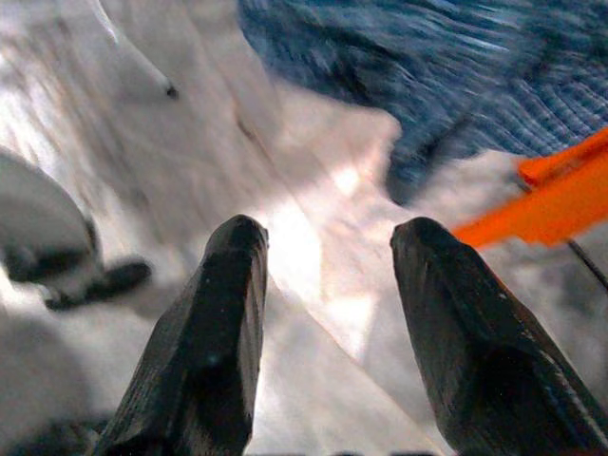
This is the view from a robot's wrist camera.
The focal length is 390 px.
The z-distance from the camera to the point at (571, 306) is 979 mm.
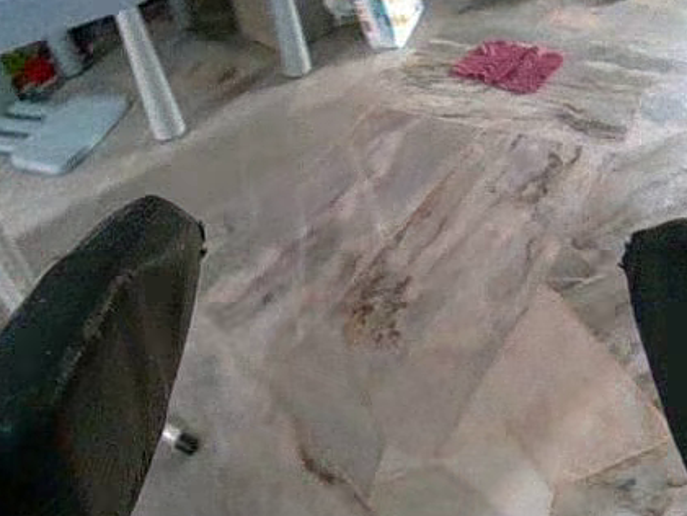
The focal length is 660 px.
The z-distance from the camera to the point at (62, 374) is 62 mm.
